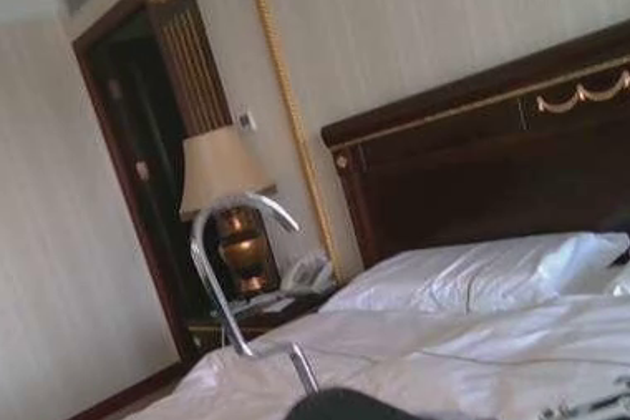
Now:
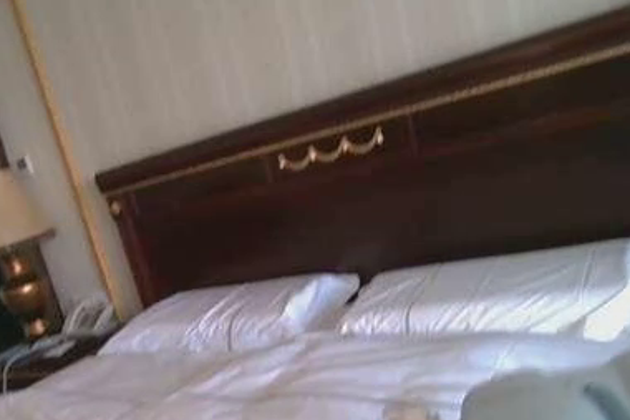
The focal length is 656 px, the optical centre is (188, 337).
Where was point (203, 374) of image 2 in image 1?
[446, 334]
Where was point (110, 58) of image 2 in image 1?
[344, 4]
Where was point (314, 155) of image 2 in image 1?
[583, 94]
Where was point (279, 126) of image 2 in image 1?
[540, 64]
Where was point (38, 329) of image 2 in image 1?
[255, 285]
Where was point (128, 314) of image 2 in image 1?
[348, 273]
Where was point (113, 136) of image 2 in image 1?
[342, 87]
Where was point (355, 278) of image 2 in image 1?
[624, 237]
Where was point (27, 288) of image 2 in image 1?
[245, 244]
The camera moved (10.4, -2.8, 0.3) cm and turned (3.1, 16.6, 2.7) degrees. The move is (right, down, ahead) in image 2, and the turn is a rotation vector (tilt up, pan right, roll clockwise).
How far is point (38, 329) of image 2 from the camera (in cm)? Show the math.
In image 1: (255, 285)
Lens distortion: small
Corrected for the turn = (255, 285) rotated by (-3.1, -16.6, -2.7) degrees = (62, 322)
Parallax in x = 62 - 38 = 24 px
Pixels from centre = 62 - 188 = -126 px
Depth = (focal length * move right - pixels from centre * move ahead) / parallax = (656 * 10.4 - (-126) * 0.3) / 24 = (6822.4 - (-37.8)) / 24 = 6860.2 / 24 = 285.8 cm
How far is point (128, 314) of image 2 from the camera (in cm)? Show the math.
In image 1: (348, 273)
Lens distortion: small
Corrected for the turn = (348, 273) rotated by (-3.1, -16.6, -2.7) degrees = (152, 307)
Parallax in x = 152 - 128 = 24 px
Pixels from centre = 152 - 188 = -36 px
Depth = (focal length * move right - pixels from centre * move ahead) / parallax = (656 * 10.4 - (-36) * 0.3) / 24 = (6822.4 - (-10.8)) / 24 = 6833.2 / 24 = 284.7 cm
